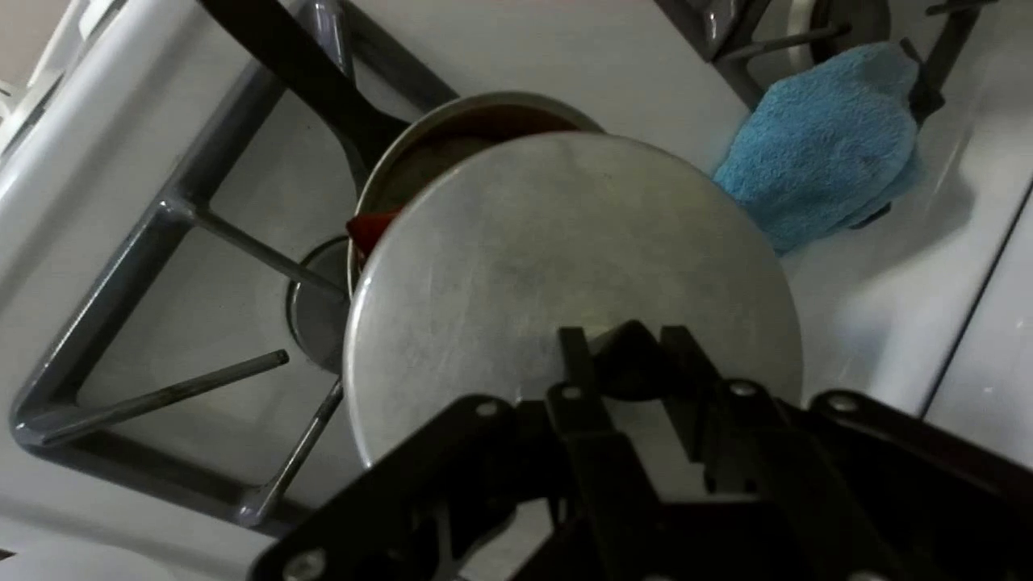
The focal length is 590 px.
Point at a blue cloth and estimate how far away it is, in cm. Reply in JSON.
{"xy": [819, 164], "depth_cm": 42.5}
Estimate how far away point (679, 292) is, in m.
0.187
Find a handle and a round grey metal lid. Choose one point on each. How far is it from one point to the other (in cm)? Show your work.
Handle: pixel (245, 22), depth ≈ 21.7 cm
Round grey metal lid: pixel (571, 232), depth ≈ 18.5 cm
Difference across the image ≈ 14.2 cm
Depth difference = 21.7 - 18.5 = 3.2 cm
Straight-line distance = √(difference across the image² + depth difference²) = √(14.2² + 3.2²) = 14.6 cm
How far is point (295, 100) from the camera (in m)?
0.309
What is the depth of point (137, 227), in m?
0.280
